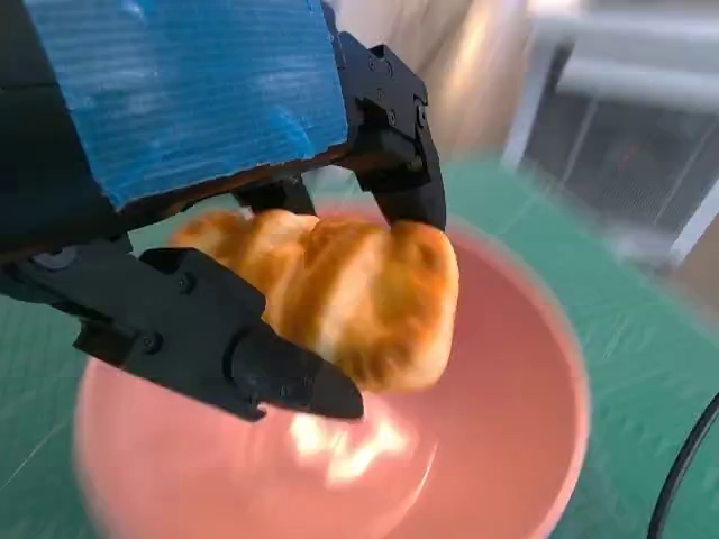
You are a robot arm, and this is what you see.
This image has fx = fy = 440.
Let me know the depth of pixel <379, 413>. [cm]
I'd estimate 24.2 cm.
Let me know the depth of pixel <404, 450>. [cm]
I'd estimate 22.9 cm.
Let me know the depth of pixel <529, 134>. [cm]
I'd estimate 102.2 cm.
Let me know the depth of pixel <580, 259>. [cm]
I'd estimate 36.9 cm.
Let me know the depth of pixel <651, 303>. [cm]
I'd estimate 33.5 cm.
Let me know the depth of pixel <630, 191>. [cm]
I'd estimate 102.7 cm.
